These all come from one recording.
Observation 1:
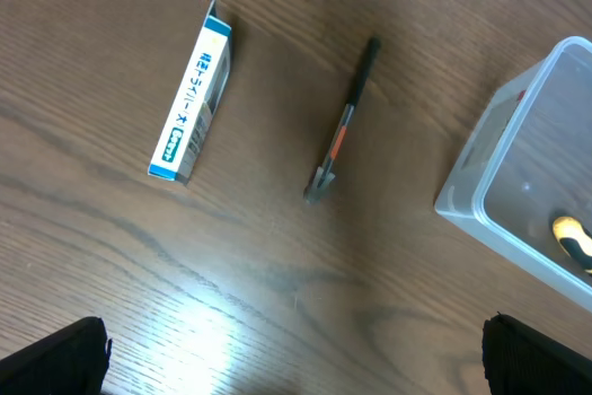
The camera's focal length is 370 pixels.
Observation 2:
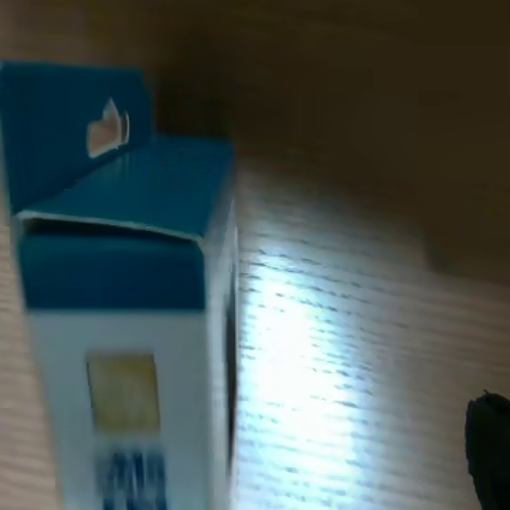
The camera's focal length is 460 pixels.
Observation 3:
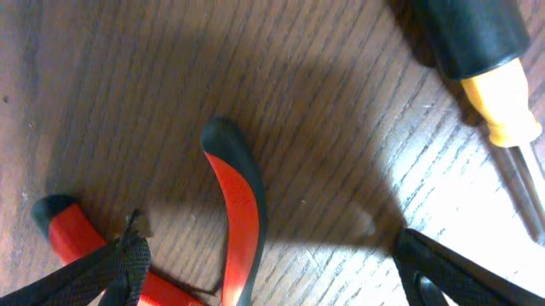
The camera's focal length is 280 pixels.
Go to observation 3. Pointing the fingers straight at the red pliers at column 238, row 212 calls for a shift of 0.010 m left and 0.018 m up.
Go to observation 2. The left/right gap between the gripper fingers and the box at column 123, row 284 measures 0.011 m left.
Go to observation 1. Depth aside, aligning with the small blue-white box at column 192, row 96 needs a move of 0.089 m left and 0.021 m up.
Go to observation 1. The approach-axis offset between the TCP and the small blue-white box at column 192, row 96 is 0.225 m.
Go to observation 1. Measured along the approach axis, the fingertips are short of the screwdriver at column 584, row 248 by 0.256 m.
